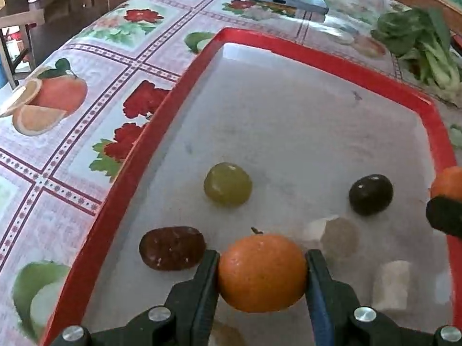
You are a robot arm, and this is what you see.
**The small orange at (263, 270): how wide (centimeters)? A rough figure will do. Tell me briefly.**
I'd put it at 3 cm.

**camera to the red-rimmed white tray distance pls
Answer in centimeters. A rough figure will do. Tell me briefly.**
Roughly 21 cm.

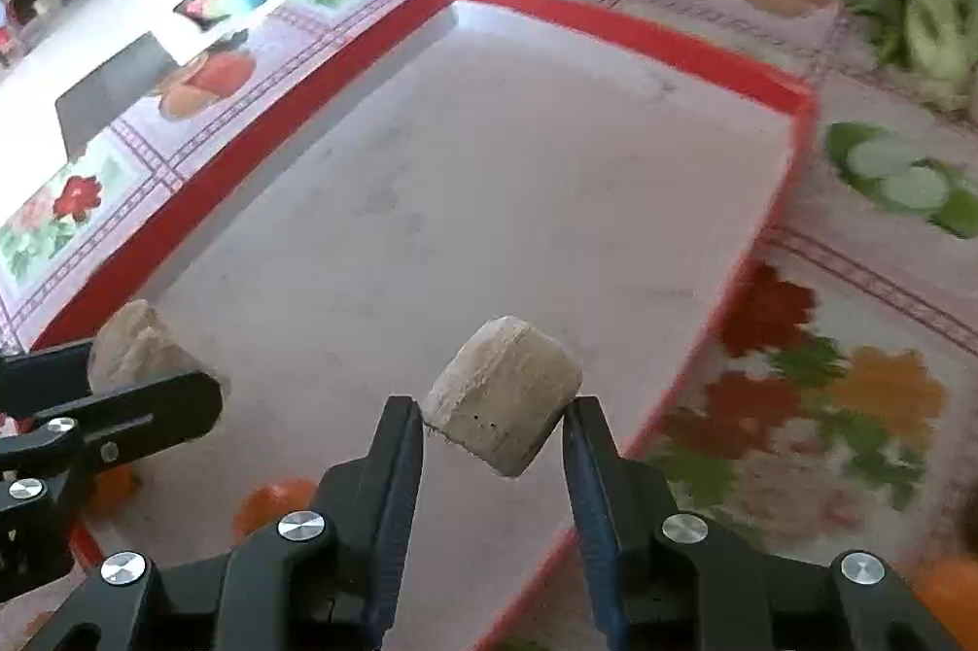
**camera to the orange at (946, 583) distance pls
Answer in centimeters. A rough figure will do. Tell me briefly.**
Roughly 10 cm.

